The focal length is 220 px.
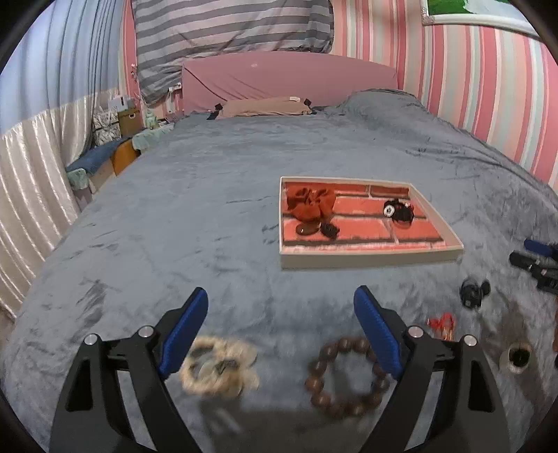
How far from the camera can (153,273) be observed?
28.6 centimetres

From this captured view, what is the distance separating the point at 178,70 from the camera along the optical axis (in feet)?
4.385

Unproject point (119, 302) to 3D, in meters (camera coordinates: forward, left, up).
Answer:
(0.236, 0.235, -0.108)

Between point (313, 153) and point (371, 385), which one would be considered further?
point (313, 153)

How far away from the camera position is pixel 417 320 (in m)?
0.218

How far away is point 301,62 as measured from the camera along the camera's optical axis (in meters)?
1.411

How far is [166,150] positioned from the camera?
0.783 meters

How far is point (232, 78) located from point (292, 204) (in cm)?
164.0

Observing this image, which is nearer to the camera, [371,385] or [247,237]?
[371,385]

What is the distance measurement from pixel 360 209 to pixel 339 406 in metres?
0.363

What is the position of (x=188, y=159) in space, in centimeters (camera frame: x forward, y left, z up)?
(67.0, 31.8, 24.1)

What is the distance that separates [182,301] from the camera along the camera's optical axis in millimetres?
252

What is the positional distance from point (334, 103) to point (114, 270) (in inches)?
74.49

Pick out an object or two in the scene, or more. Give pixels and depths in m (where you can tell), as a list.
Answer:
- shallow white tray (370, 256): 0.280 m
- round pale ring (518, 355)
- pink headboard (289, 80): 1.484 m
- dark clip (307, 228): 0.361 m
- cream scrunchie (218, 366): 0.178 m
- brown bead bracelet (347, 378)

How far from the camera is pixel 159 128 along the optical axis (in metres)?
1.466

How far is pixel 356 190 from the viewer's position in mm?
475

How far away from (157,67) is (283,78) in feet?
3.730

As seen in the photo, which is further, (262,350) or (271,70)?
(271,70)
